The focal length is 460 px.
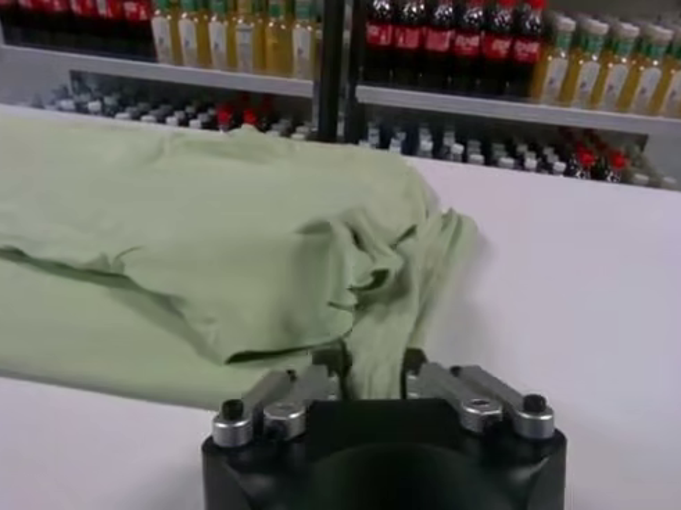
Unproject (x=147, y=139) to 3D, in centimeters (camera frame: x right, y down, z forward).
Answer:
(-19.3, -11.6, 46.8)

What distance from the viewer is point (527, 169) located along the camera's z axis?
3.891 feet

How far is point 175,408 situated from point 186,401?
0.017m

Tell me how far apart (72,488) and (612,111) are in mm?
1282

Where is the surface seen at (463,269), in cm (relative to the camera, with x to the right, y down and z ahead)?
(8.6, 1.0, 31.7)

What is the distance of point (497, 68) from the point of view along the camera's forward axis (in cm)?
111.1

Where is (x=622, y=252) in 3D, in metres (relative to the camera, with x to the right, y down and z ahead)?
(0.219, -0.002, 0.348)

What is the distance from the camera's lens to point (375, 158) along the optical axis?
44.8 centimetres

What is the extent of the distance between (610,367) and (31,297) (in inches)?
13.05

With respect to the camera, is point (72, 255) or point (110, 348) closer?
point (110, 348)

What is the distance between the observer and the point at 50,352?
23.7 cm

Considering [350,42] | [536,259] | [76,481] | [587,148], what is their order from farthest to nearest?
1. [587,148]
2. [350,42]
3. [536,259]
4. [76,481]

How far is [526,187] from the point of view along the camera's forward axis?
44.6 cm

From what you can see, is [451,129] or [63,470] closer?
[63,470]

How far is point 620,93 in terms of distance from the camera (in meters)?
1.081

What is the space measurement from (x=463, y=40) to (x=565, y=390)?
1.054 m

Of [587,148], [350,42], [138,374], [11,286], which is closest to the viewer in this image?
[138,374]

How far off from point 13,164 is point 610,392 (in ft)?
1.631

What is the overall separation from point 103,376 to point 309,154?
292 millimetres

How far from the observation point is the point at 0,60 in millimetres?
1270

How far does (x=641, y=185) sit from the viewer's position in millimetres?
1148

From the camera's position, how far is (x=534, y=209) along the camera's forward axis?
0.404 m

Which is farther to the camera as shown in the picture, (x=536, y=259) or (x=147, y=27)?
(x=147, y=27)
